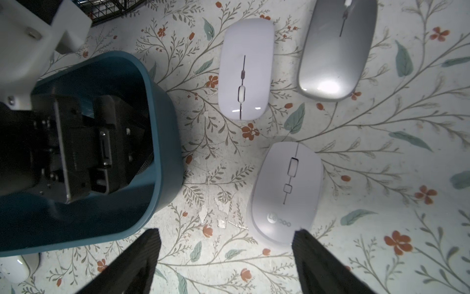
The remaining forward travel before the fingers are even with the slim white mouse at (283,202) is 4.7 centimetres.
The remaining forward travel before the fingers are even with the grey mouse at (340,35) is 12.0 centimetres.
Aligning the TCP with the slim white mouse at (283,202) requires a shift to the right.
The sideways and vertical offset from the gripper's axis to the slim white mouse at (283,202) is 4.8 centimetres right and 2.1 centimetres down.
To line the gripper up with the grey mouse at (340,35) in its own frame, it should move 10.4 centimetres right and 10.5 centimetres up.
